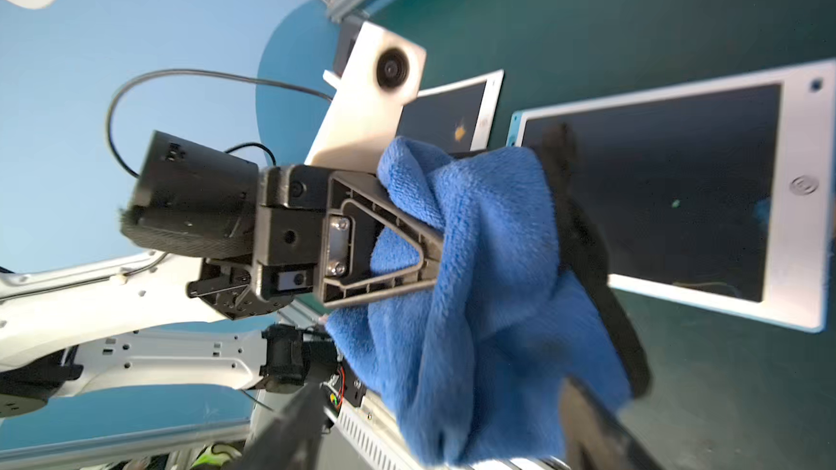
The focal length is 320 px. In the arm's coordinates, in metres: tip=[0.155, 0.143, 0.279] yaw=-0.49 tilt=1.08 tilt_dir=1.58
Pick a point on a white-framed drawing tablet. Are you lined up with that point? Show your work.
White-framed drawing tablet: pixel (672, 187)
Going straight down, the gripper lands at: (503, 400)
Offset right in the picture ≈ 0.061 m
Offset up in the picture ≈ 0.158 m
Picture right, in the arm's axes = (cos(yaw), sin(yaw)) = (cos(-0.49), sin(-0.49)) = (0.882, -0.471)
Picture up, in the arm's axes = (-sin(yaw), cos(yaw)) = (0.471, 0.882)
Move = offset right * picture right + offset up * picture up = 0.061 * (0.882, -0.471) + 0.158 * (0.471, 0.882) = (0.128, 0.111) m
Goal = tip + move = (0.155, 0.143) + (0.128, 0.111) = (0.283, 0.254) m
Length of the move = sqrt(0.128^2 + 0.111^2) = 0.169 m
Lined up (within 0.02 m)? 0.169 >= 0.02, so no
